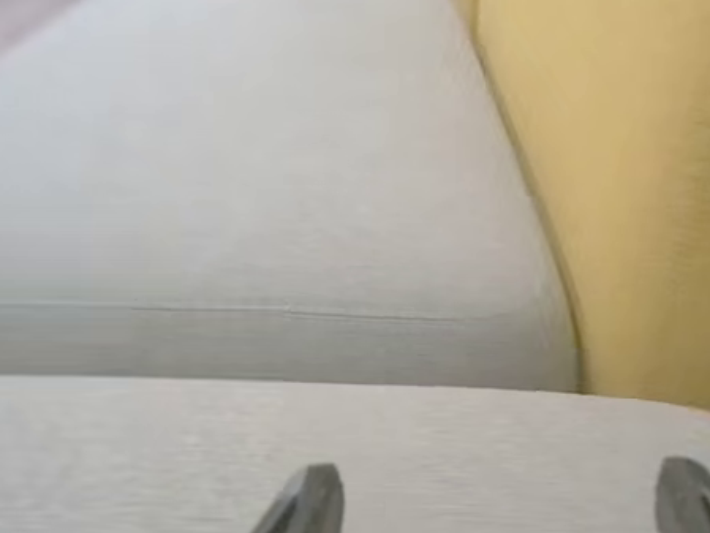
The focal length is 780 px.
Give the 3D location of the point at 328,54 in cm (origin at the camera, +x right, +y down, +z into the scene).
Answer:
(-2.4, -22.7, 93.2)

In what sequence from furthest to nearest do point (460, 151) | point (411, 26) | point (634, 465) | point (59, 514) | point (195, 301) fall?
point (411, 26) > point (460, 151) > point (195, 301) > point (634, 465) > point (59, 514)

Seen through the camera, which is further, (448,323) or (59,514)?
(448,323)

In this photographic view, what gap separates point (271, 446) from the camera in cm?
35.1

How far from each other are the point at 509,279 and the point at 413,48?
1.709ft

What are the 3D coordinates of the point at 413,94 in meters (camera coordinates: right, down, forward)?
(0.063, -0.173, 0.848)

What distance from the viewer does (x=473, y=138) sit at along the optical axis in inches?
30.30

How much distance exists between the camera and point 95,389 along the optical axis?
15.74 inches

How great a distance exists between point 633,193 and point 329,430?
27.5 centimetres

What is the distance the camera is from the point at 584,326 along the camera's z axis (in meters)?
0.576

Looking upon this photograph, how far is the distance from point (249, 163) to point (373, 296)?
175 mm

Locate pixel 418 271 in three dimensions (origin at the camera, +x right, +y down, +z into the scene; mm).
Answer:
(44, 3, 554)

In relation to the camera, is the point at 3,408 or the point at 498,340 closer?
the point at 3,408

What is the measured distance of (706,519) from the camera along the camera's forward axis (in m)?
0.085

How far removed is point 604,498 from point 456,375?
209 mm

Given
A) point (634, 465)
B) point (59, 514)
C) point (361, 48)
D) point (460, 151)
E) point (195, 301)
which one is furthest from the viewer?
point (361, 48)

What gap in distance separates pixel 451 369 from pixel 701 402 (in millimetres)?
172

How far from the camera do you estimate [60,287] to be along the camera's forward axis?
53.4 centimetres

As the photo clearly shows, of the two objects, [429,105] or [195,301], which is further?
[429,105]

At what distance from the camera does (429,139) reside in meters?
0.740

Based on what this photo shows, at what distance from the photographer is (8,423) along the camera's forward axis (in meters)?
0.364

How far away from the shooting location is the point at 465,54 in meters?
1.062

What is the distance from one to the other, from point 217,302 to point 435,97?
0.420m
